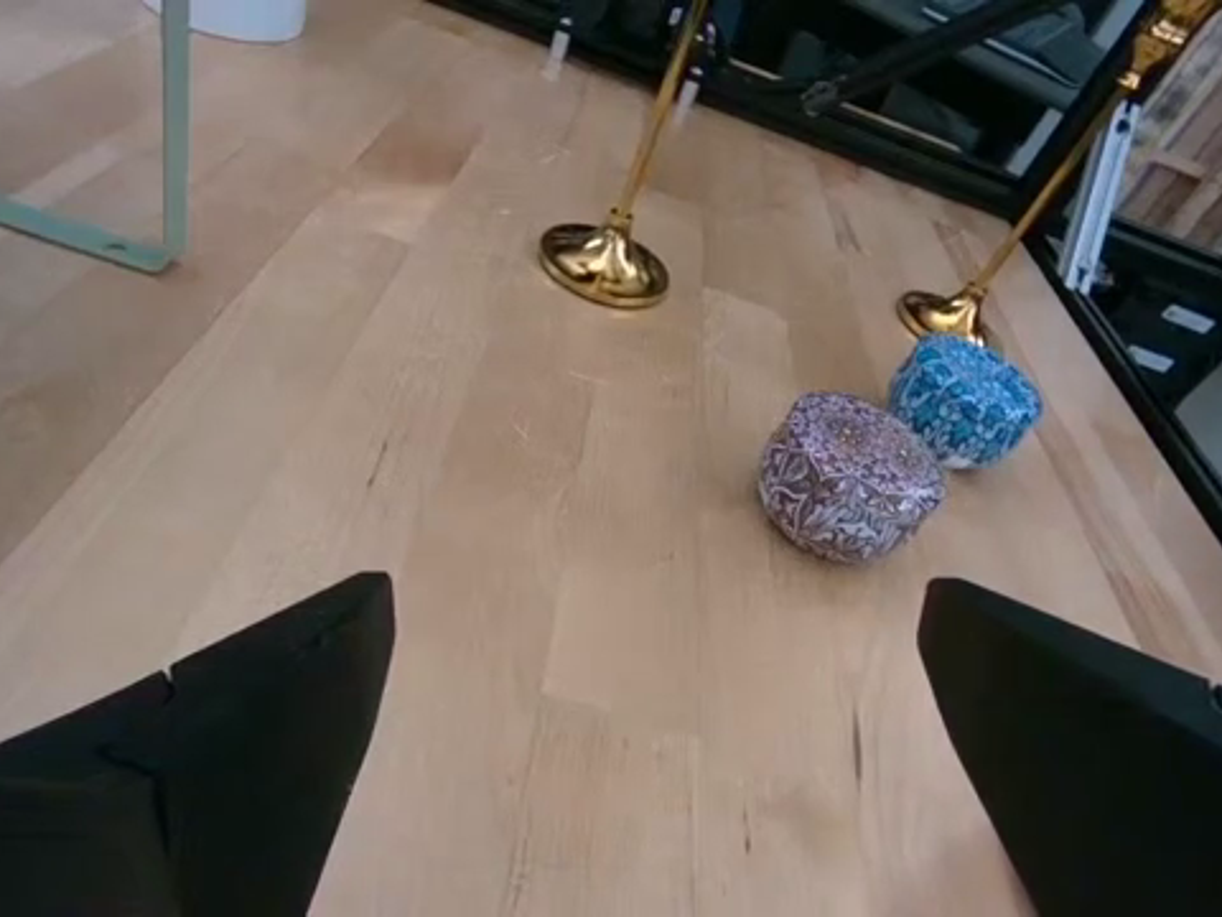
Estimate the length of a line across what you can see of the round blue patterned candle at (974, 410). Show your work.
True size ~ 6.3 cm
Edge pixels: (913, 348), (1012, 448)
Apparent size = sqrt((1012 - 913)**2 + (448 - 348)**2) = 141 px
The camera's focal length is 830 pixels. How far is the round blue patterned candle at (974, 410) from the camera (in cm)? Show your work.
Depth = focal length * true size / apparent size = 830 * 6.3 / 141 = 37.1 cm
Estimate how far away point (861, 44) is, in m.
1.032
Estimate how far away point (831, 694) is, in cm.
26.4
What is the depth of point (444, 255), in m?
0.381
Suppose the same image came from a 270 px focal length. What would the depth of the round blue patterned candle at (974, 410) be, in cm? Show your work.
Depth = focal length * true size / apparent size = 270 * 6.3 / 141 = 12.1 cm
